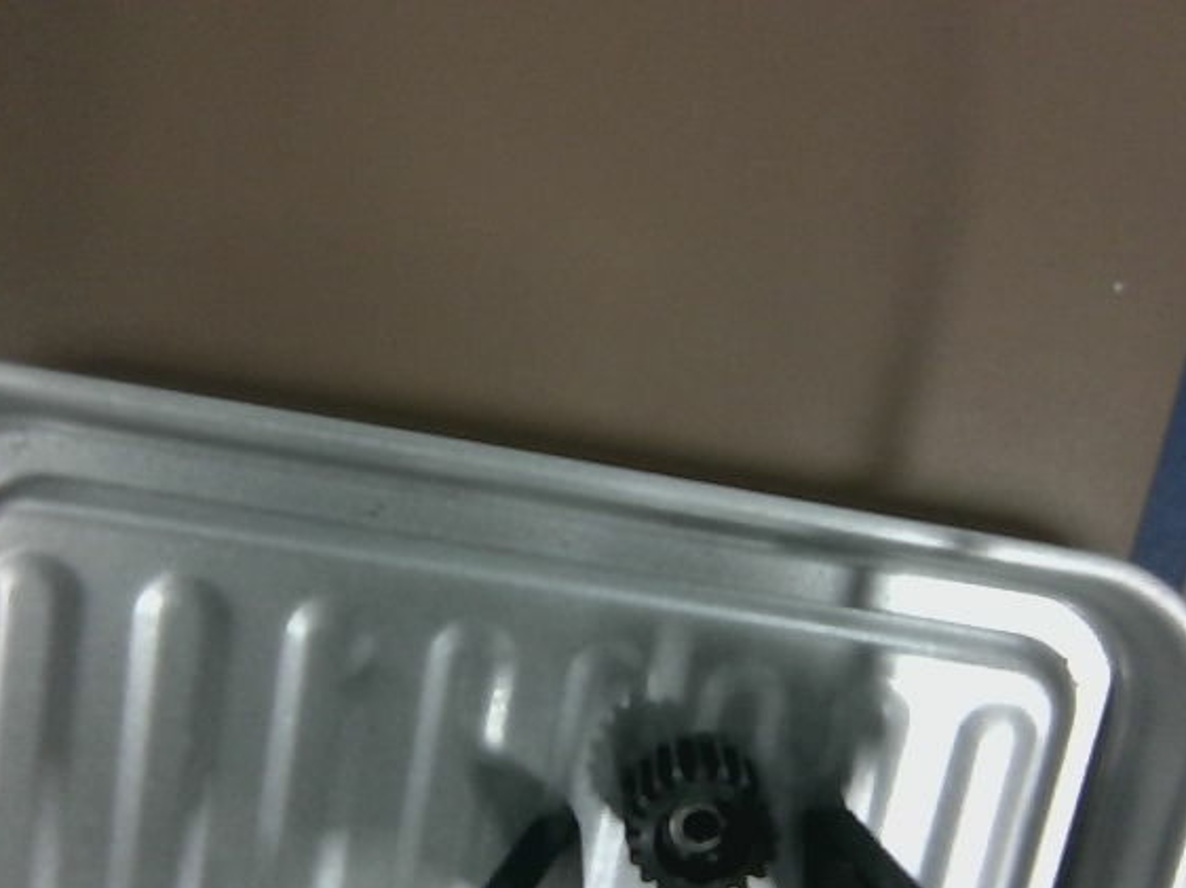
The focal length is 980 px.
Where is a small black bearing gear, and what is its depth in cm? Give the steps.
Position in the image: (697, 821)
Opposite edges: (626, 843), (763, 799)
Size in pixels = √((763 - 626)² + (843 - 799)²) = 144 px
Physical size ≈ 2.0 cm
Distance = focal length × physical size / size in pixels = 980 × 2.0 / 144 = 13.6 cm
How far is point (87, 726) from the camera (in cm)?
13.7
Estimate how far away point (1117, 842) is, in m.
0.153
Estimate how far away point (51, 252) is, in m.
0.129
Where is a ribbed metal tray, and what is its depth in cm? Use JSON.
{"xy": [275, 659], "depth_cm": 13.8}
